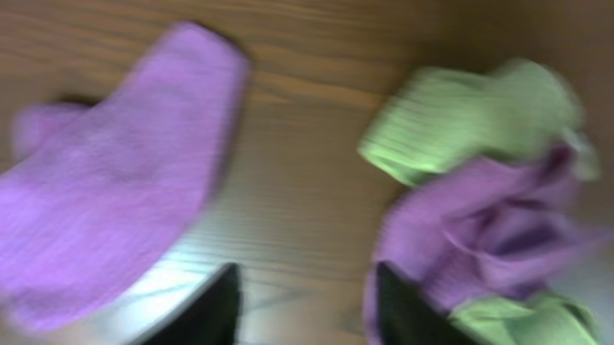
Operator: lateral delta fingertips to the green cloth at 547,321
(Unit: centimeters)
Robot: right: 21.9
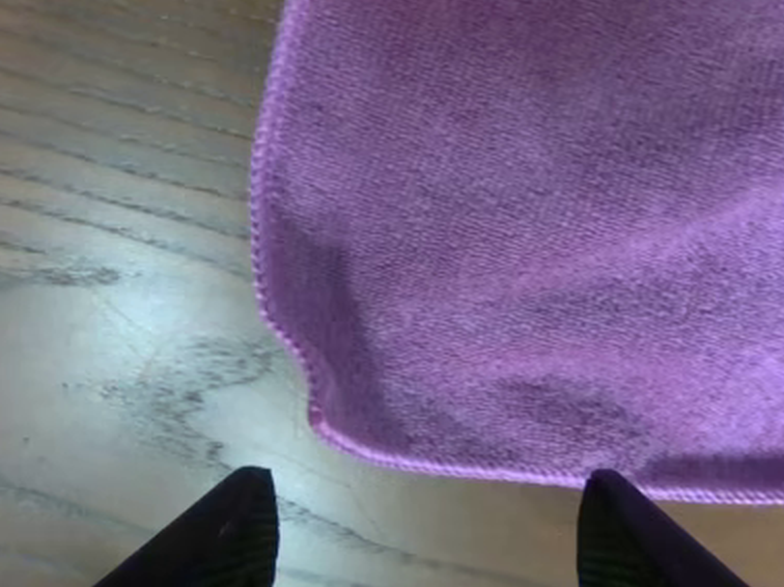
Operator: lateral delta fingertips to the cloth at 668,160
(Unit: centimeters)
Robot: right: 6.1
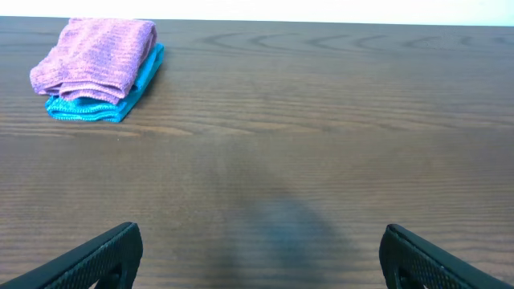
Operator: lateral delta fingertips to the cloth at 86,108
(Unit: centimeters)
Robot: left: 21.0
